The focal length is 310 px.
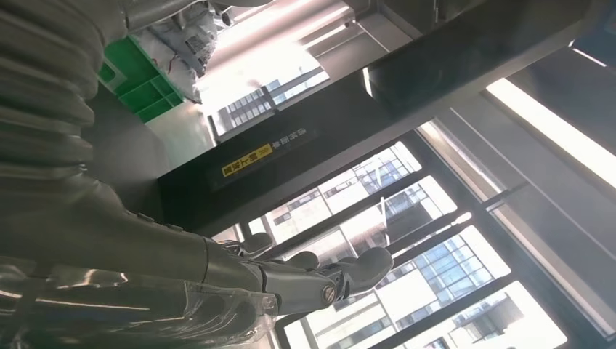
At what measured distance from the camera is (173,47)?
0.636m

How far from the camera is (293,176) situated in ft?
1.520

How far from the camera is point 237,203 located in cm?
46.5
